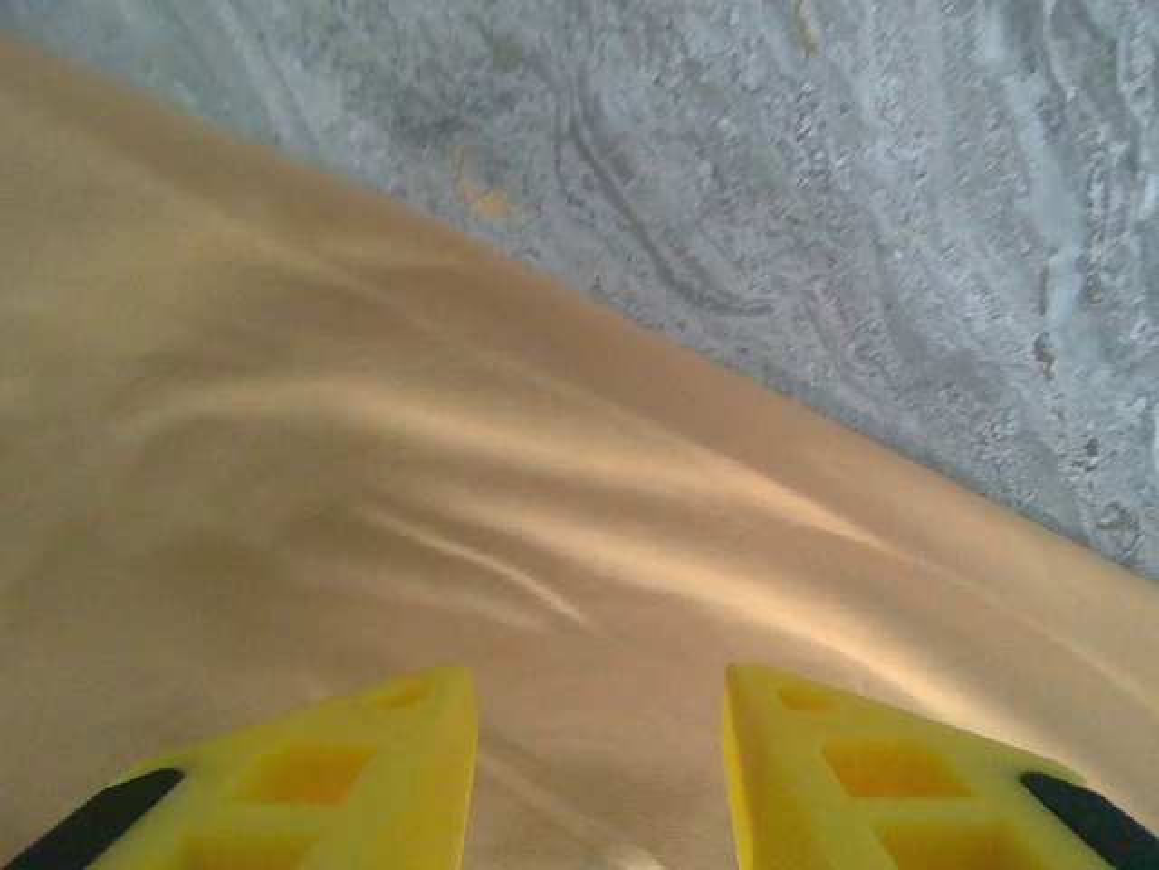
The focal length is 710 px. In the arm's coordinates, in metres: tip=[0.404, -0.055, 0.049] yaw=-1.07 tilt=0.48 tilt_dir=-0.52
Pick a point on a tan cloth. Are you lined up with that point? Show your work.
Tan cloth: at (328, 452)
Spot straight below the gripper: (520, 606)
Error right in the image ≈ -0.029 m
Error up in the image ≈ 0.030 m
Image right, in the arm's axes = (cos(yaw), sin(yaw)) = (cos(-1.07), sin(-1.07)) = (0.480, -0.877)
Image up, in the arm's axes = (-sin(yaw), cos(yaw)) = (0.877, 0.480)
Move = error right * image right + error up * image up = -0.029 * (0.480, -0.877) + 0.030 * (0.877, 0.480) = (0.012, 0.040) m
Target = tip + move = (0.404, -0.055) + (0.012, 0.040) = (0.416, -0.015) m
Length of the move = sqrt(0.012^2 + 0.040^2) = 0.042 m
Lined up (within 0.02 m)? 0.042 >= 0.02, so no
